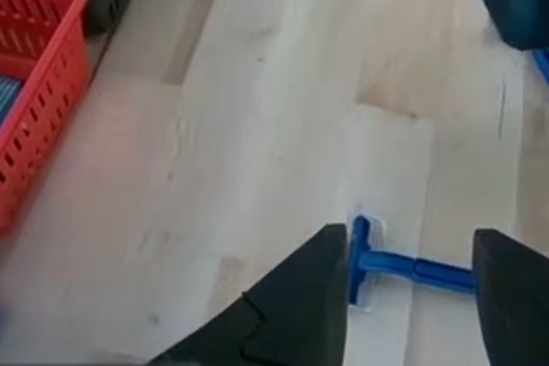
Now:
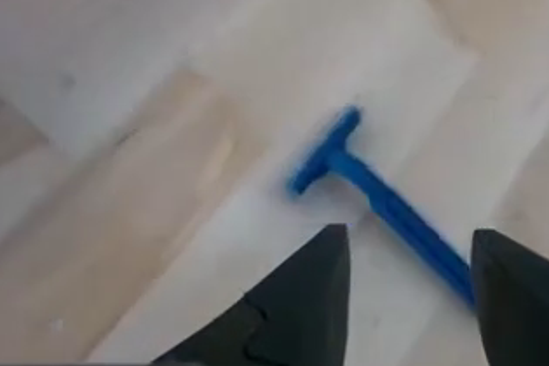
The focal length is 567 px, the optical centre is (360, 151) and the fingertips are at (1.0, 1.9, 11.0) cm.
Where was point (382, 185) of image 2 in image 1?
[410, 259]
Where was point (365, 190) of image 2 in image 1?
[402, 272]
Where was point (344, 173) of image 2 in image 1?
[378, 268]
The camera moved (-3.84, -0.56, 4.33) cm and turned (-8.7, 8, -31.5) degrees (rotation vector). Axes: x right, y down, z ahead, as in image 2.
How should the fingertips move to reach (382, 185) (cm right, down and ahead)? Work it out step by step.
Same point in image 1: (410, 259)
Lens distortion: small
With the camera's turn undone = (410, 259) rotated by (8.7, -8, 31.5) degrees = (294, 165)
Parallax in x = 294 − 382 = -88 px
Pixels from centre = 294 − 360 = -66 px
Depth = (focal length × move right − pixels from centre × move ahead) / parallax = (567 × (-3.84) − (-66) × 4.33) / (-88) = (-2177.28 − (-285.78)) / (-88) = -1891.5 / (-88) = 21.5 cm
Right of the camera = (x − centre x) × depth / focal length = (382 − 360) × 21.5 / 567 = 0.8 cm
Down from the camera = (y − centre y) × depth / focal length = (185 − 151) × 21.5 / 567 = 1.3 cm
Offset = (right, down, depth) − fingertips = (0.8, 1.3, 21.5) − (1.0, 1.9, 11.0) = (-0.2, -0.6, 10.5) cm
Between the fingers? no
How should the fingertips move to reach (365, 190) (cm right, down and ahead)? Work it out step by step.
Same point in image 1: (402, 272)
Lens distortion: small
With the camera's turn undone = (402, 272) rotated by (8.7, -8, 31.5) degrees = (281, 172)
Parallax in x = 281 − 365 = -84 px
Pixels from centre = 281 − 360 = -79 px
Depth = (focal length × move right − pixels from centre × move ahead) / parallax = (567 × (-3.84) − (-79) × 4.33) / (-84) = (-2177.28 − (-342.07)) / (-84) = -1835.21 / (-84) = 21.8 cm
Right of the camera = (x − centre x) × depth / focal length = (365 − 360) × 21.8 / 567 = 0.2 cm
Down from the camera = (y − centre y) × depth / focal length = (190 − 151) × 21.8 / 567 = 1.5 cm
Offset = (right, down, depth) − fingertips = (0.2, 1.5, 21.8) − (1.0, 1.9, 11.0) = (-0.8, -0.4, 10.8) cm
Between the fingers? no
